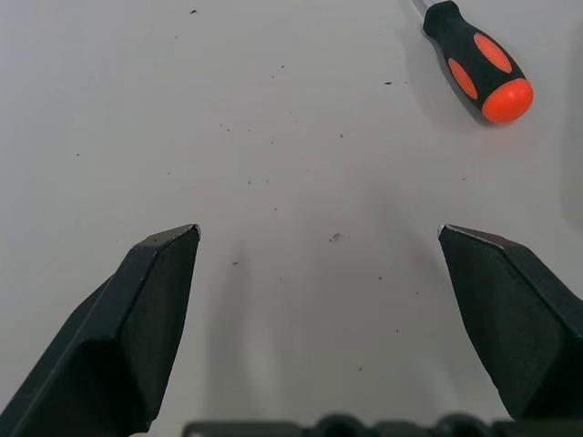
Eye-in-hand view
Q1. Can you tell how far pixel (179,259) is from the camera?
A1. Roughly 8.6 cm.

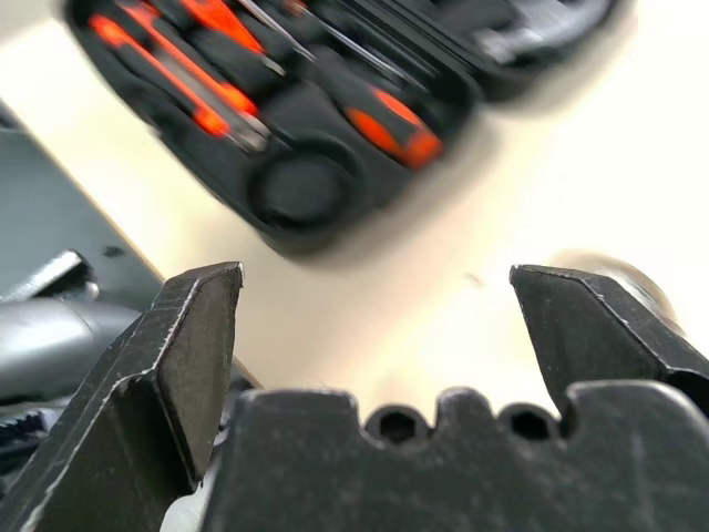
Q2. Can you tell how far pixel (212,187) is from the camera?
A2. Roughly 20.7 cm.

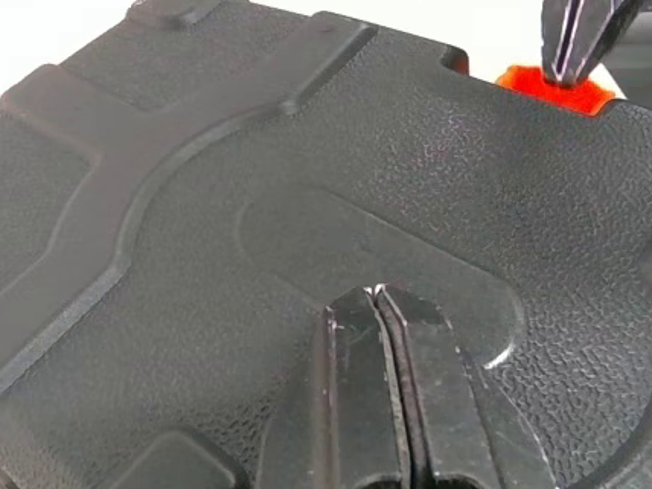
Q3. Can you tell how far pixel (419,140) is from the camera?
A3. Roughly 16.6 cm.

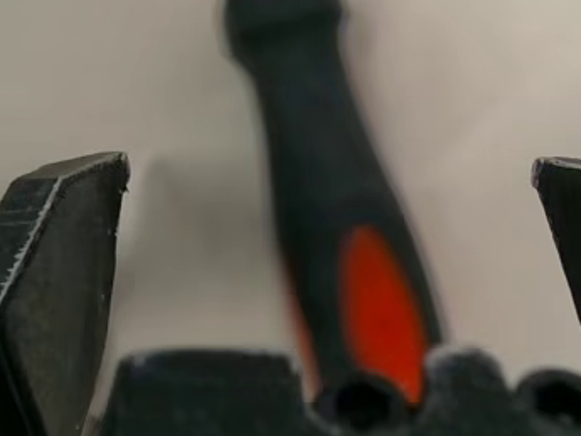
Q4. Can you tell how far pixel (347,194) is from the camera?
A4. Roughly 10.9 cm.

